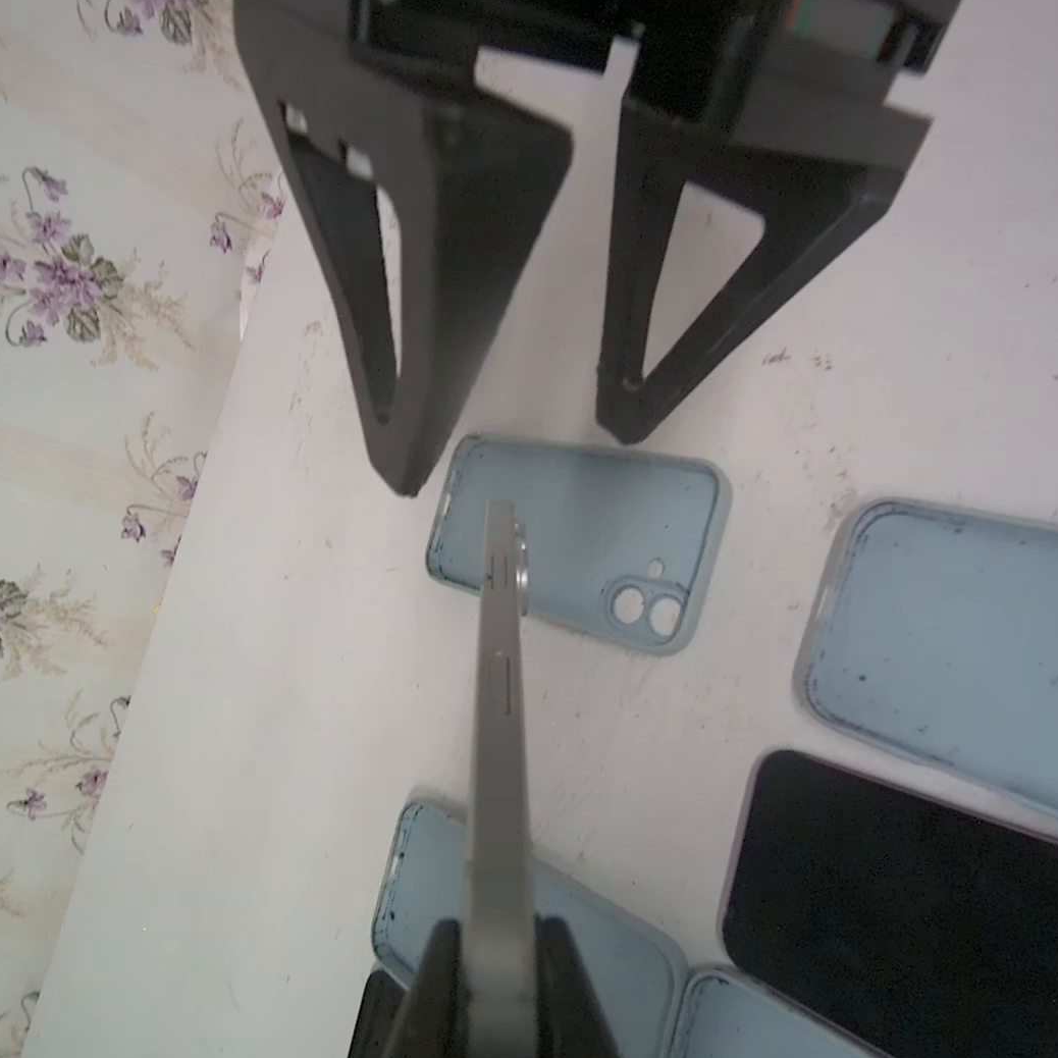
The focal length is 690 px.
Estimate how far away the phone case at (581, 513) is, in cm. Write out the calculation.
Real size ≈ 7.5 cm
Edges: (552, 619), (600, 449)
Apparent size = √((600 − 552)² + (619 − 449)²) = 177 px
Depth = focal length × real size / apparent size = 690 × 7.5 / 177 = 29.2 cm
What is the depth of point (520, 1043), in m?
0.070
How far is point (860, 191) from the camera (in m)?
0.132
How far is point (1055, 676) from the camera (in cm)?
19.7
